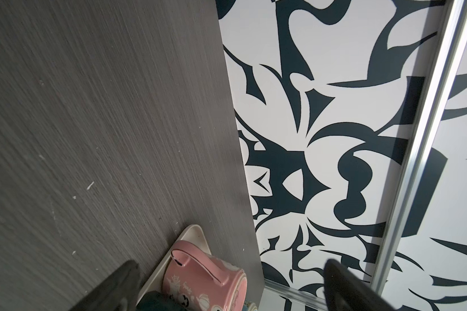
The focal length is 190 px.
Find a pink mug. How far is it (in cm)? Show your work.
Pixel: (203, 282)
Endpoints: (167, 268), (242, 307)
Size in pixels = √((242 − 167)² + (307 − 268)²) = 85 px
Actual size ≈ 14.0 cm
Distance from the camera = focal length × actual size ÷ size in pixels = 190 × 14.0 ÷ 85 = 31.3 cm
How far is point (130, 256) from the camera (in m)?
0.26
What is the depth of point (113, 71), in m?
0.23
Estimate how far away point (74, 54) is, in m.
0.19
